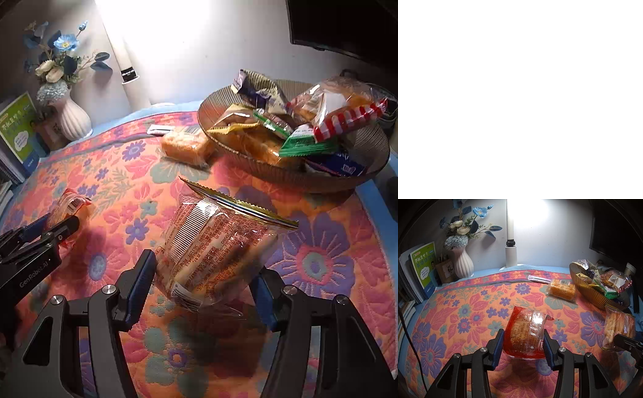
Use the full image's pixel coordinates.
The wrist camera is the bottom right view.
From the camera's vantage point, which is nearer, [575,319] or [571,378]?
[571,378]

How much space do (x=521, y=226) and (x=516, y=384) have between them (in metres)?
0.518

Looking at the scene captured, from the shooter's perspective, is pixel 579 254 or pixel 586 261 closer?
pixel 586 261

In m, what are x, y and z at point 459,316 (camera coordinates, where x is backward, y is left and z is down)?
(-0.211, 0.163, 0.025)

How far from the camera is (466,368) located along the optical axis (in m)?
0.063

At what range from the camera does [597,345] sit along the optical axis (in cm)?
14.5

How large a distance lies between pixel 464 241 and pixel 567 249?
479 mm

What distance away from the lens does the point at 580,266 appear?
0.840 feet

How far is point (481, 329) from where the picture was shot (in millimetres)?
188

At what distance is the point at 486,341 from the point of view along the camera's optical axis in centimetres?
17.0

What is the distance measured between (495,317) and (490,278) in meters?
0.172

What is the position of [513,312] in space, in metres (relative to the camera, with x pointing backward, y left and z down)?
(-0.133, 0.011, 0.007)

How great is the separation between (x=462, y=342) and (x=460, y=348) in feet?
0.050

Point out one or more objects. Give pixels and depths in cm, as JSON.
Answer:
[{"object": "red snack pack", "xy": [526, 334], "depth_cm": 10.5}, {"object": "thin pink sachet", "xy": [539, 278], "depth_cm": 30.6}, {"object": "white lamp post", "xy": [510, 254], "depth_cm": 33.7}]

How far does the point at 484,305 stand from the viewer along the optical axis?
0.240 m

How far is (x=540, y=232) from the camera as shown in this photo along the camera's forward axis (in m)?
0.329

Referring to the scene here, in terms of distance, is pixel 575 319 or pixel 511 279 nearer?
pixel 575 319

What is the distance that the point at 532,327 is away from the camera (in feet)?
0.358
